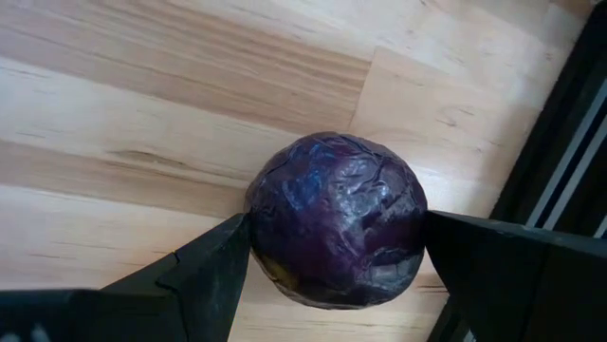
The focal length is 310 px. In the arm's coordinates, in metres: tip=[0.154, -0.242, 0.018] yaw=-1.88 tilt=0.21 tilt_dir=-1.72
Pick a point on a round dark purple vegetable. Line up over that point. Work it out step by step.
Round dark purple vegetable: pixel (338, 218)
Spot straight below the gripper: (339, 224)
Gap right in the picture ≈ -0.007 m
Gap up in the picture ≈ 0.011 m
Picture right, in the arm's axes = (cos(yaw), sin(yaw)) = (cos(-1.88), sin(-1.88)) = (-0.304, -0.953)
Picture up, in the arm's axes = (-sin(yaw), cos(yaw)) = (0.953, -0.304)
Move = gap right · picture right + gap up · picture up = -0.007 · (-0.304, -0.953) + 0.011 · (0.953, -0.304) = (0.013, 0.003) m
Goal = tip + move = (0.154, -0.242) + (0.013, 0.003) = (0.167, -0.239) m
Length of the move = √(0.013² + 0.003²) = 0.013 m
Lined up before the move (within 0.02 m)? 0.013 < 0.02, so yes
